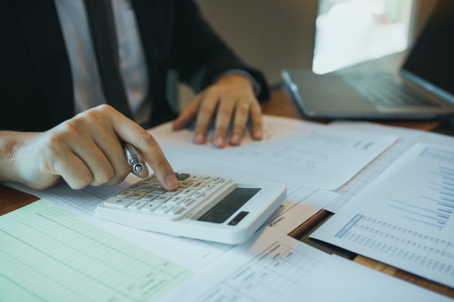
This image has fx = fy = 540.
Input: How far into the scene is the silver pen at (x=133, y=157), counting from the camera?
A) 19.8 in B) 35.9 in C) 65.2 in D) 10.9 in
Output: A
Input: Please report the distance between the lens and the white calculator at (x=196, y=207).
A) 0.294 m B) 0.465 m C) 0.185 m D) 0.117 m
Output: B
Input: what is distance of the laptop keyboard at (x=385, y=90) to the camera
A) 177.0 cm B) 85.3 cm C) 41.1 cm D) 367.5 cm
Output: B
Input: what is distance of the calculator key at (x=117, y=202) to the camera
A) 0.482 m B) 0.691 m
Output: A
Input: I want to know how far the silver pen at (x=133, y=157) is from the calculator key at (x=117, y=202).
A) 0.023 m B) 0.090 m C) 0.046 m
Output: C
